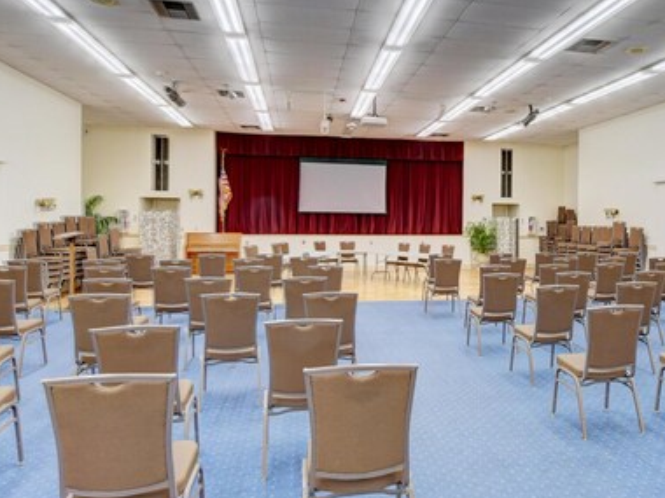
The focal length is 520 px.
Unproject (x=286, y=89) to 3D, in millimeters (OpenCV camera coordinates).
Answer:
(-829, -3108, 10157)

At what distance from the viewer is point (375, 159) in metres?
16.0

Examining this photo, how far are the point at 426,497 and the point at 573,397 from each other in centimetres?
209

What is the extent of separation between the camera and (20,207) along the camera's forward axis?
10.2 meters

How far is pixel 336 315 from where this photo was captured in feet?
14.2

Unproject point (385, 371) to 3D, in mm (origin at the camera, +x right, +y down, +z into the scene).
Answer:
(231, 497, 2116)

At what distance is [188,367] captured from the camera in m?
5.56

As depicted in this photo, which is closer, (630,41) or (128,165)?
(630,41)

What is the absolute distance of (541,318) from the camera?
4.53 m

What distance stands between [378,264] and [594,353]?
12.8 meters

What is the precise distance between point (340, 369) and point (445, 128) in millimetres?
12397

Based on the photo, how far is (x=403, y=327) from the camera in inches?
285

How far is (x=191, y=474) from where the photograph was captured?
7.95 feet

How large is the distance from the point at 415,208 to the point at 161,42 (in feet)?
33.4

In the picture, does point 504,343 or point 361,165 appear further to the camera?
point 361,165

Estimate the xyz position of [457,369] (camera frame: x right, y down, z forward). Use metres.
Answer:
(1.31, 1.24, 5.23)

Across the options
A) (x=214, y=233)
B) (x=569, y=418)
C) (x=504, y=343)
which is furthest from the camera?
(x=214, y=233)

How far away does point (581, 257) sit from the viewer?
8.05m

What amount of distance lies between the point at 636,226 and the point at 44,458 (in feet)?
38.0

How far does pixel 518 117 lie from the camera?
1190 centimetres

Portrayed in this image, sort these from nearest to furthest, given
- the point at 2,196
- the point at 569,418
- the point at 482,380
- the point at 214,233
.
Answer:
the point at 569,418
the point at 482,380
the point at 2,196
the point at 214,233

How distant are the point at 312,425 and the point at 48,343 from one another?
569cm

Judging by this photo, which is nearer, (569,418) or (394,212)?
(569,418)
